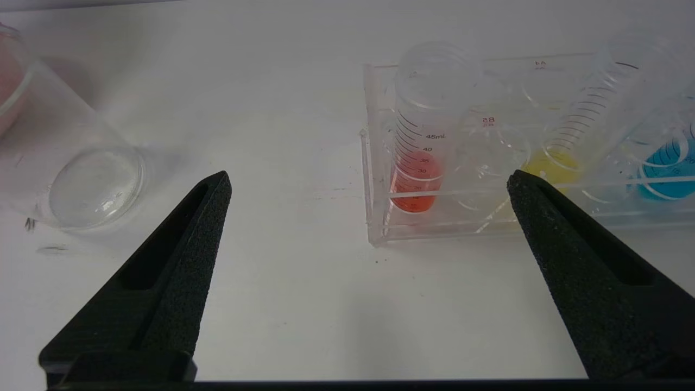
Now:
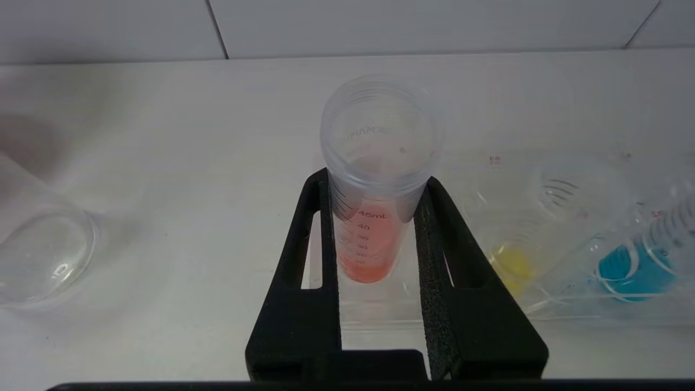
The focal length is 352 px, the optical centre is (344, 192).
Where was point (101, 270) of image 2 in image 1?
[153, 197]
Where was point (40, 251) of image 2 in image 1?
[93, 181]
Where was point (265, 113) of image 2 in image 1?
[296, 46]
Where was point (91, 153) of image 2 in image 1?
[127, 90]
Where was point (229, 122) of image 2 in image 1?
[261, 56]
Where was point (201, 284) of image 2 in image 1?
[250, 206]
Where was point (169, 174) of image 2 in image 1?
[207, 107]
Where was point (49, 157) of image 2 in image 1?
[87, 96]
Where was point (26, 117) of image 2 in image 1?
[58, 58]
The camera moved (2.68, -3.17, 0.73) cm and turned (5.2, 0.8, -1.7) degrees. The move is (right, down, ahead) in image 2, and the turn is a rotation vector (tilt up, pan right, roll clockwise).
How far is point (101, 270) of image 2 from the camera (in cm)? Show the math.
Match in image 1: (153, 197)
Lens distortion: small
Without the rotation = (153, 197) rotated by (-5.2, -0.8, 1.7) degrees = (145, 223)
Parallax in y = 223 − 270 = -47 px
Pixels from centre = 223 − 192 = 31 px
Depth = (focal length × move down − pixels from centre × move ahead) / parallax = (352 × (-3.17) − 31 × 0.73) / (-47) = (-1115.84 − 22.63) / (-47) = -1138.47 / (-47) = 24.2 cm
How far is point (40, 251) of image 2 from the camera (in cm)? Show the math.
Match in image 1: (93, 181)
Lens distortion: small
Without the rotation = (93, 181) rotated by (-5.2, -0.8, 1.7) degrees = (85, 205)
Parallax in y = 205 − 251 = -46 px
Pixels from centre = 205 − 192 = 13 px
Depth = (focal length × move down − pixels from centre × move ahead) / parallax = (352 × (-3.17) − 13 × 0.73) / (-46) = (-1115.84 − 9.49) / (-46) = -1125.33 / (-46) = 24.5 cm
